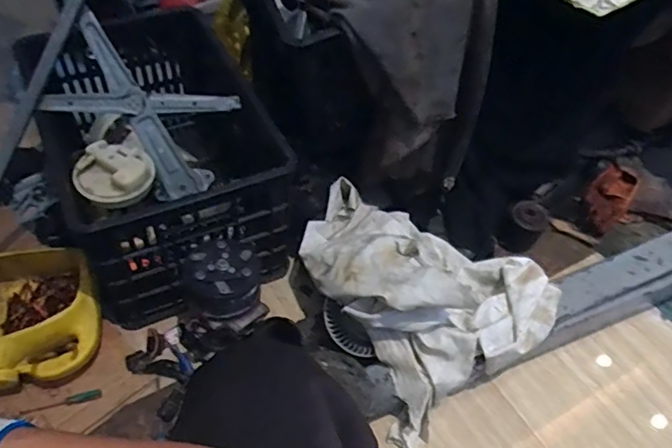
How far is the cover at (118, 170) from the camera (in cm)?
81.4
